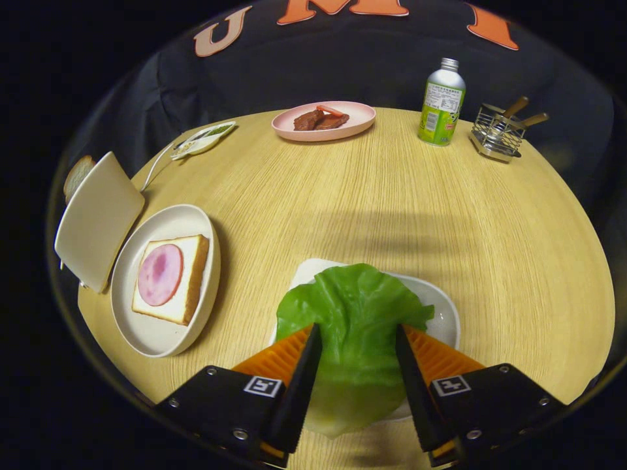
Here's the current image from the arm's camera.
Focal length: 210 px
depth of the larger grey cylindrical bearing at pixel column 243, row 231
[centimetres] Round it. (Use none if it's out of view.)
none
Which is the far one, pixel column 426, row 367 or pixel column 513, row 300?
pixel column 513, row 300
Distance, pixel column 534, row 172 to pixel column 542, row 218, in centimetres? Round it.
16 cm
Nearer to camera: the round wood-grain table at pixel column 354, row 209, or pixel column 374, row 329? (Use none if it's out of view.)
pixel column 374, row 329
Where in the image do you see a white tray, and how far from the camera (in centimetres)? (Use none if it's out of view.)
column 441, row 309, 14 cm
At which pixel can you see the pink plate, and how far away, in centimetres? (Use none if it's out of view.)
column 361, row 115, 38 cm
